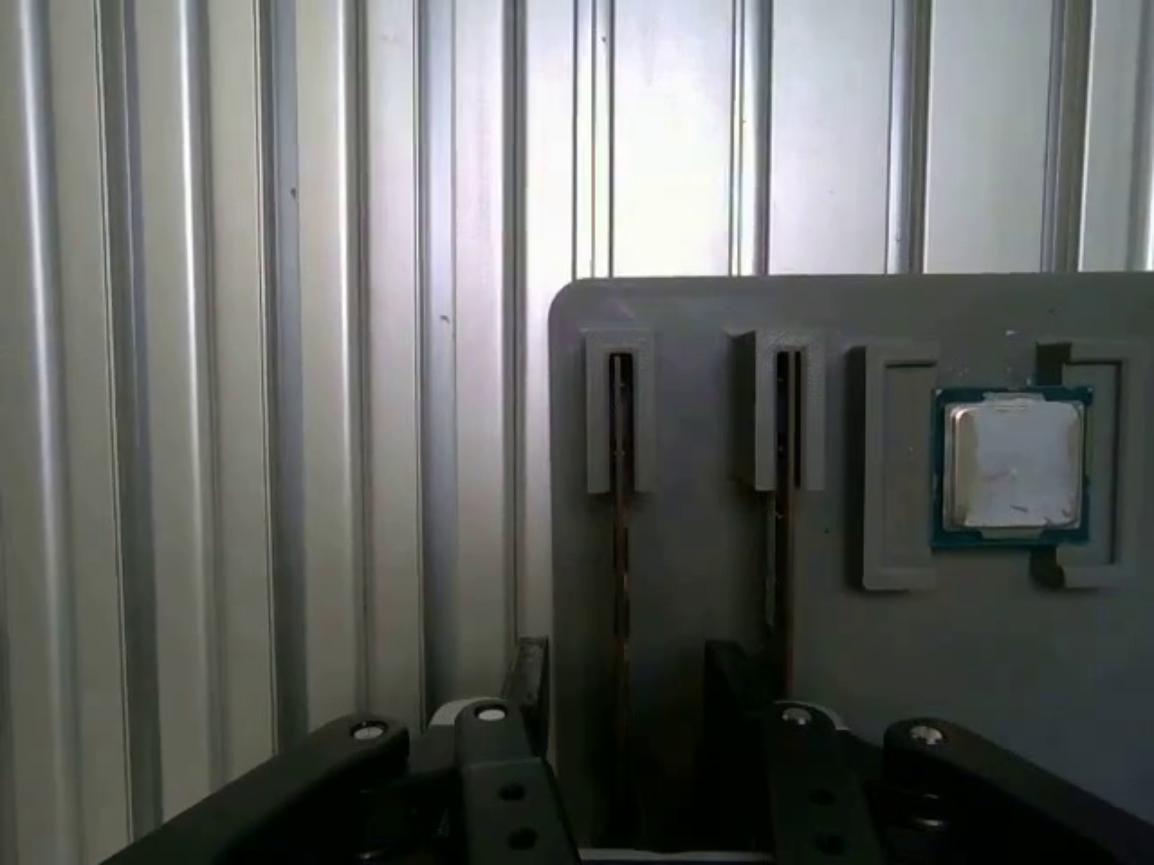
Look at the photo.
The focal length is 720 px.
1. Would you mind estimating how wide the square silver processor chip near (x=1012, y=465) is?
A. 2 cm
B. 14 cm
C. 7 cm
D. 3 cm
D. 3 cm
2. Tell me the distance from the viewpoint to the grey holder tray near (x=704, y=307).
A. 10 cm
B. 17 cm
B. 17 cm
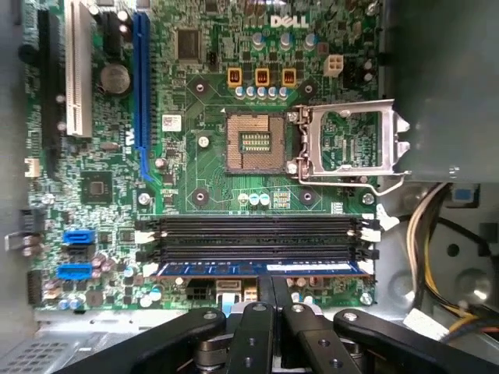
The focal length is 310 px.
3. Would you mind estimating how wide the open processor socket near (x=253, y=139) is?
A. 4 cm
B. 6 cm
A. 4 cm
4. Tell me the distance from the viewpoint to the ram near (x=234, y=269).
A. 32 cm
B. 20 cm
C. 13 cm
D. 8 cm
B. 20 cm
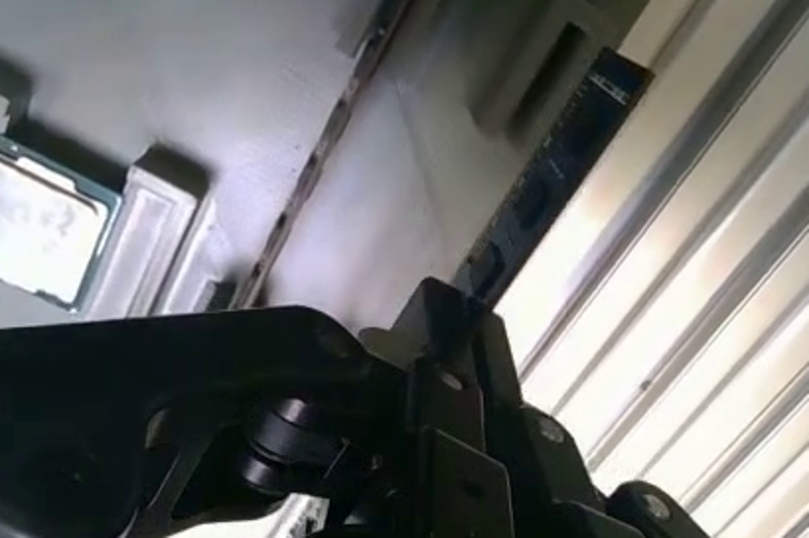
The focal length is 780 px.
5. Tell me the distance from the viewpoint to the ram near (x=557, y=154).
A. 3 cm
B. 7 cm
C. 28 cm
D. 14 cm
D. 14 cm
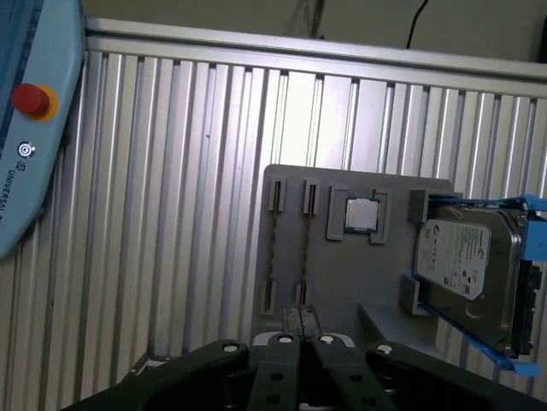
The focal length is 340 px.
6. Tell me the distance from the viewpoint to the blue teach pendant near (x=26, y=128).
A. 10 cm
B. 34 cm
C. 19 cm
B. 34 cm
